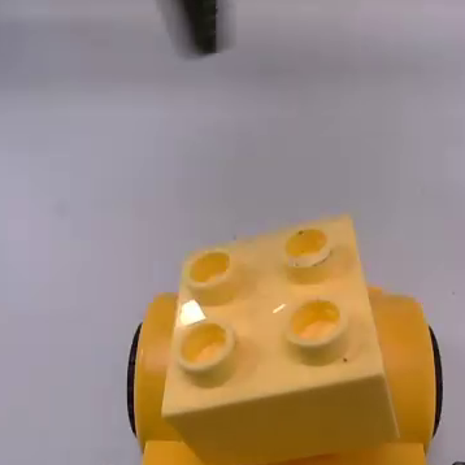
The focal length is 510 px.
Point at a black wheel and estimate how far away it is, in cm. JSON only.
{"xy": [131, 366], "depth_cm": 9.9}
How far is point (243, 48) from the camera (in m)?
0.266
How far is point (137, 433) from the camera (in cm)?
9.3
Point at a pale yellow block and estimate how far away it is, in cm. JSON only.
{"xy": [268, 386], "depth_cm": 7.2}
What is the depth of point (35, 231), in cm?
16.8
